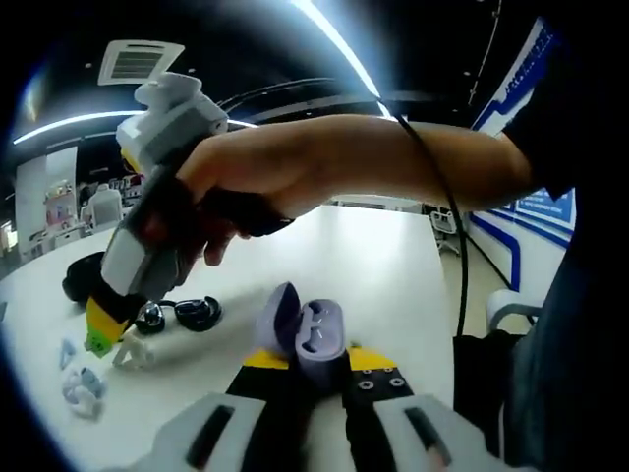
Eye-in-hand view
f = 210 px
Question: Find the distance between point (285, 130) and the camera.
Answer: It's 10 centimeters away.

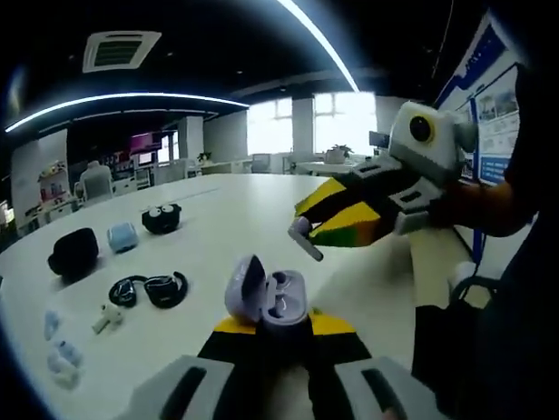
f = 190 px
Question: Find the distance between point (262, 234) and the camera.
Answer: It's 27 centimeters away.

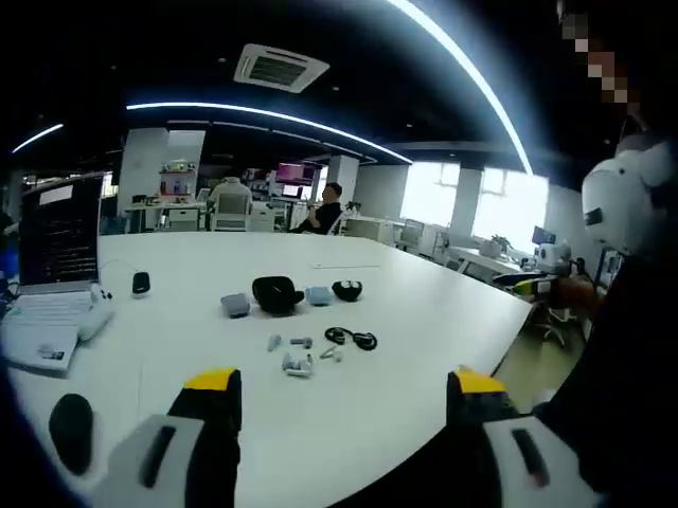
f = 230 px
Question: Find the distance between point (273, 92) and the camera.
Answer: It's 260 centimeters away.

